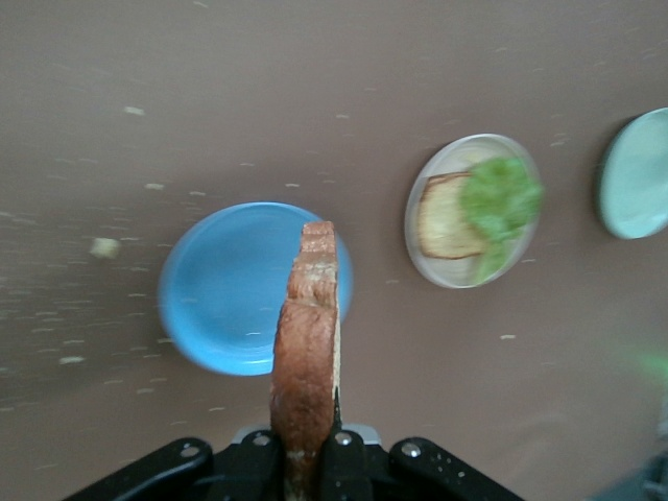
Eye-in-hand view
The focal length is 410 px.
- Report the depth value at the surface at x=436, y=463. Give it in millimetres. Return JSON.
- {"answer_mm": 103}
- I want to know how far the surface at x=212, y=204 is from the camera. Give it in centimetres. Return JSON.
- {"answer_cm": 41.3}
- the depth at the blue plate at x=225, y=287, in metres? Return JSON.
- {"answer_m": 0.438}
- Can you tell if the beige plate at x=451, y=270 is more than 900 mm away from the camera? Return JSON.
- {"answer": false}
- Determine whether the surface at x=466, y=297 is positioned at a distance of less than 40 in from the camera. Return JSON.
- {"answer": true}
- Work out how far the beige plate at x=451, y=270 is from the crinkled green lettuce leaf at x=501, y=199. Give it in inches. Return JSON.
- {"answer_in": 4.4}
